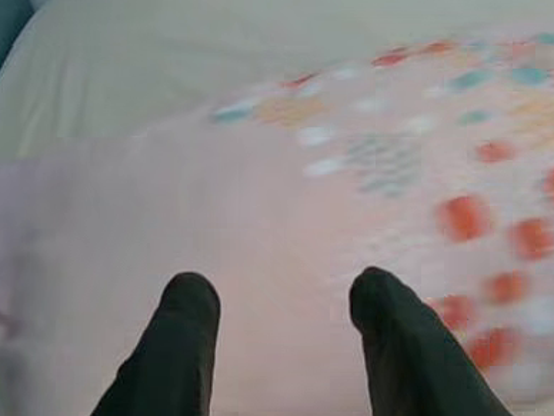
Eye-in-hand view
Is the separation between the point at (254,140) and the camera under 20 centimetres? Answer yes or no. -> no
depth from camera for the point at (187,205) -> The depth is 37.5 centimetres.
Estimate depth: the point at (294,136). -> Looks like 41.0 centimetres.
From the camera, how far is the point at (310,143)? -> Roughly 40.2 centimetres from the viewpoint.
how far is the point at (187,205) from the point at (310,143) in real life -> It comes to 9.5 centimetres.
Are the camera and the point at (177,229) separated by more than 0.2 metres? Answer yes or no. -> yes
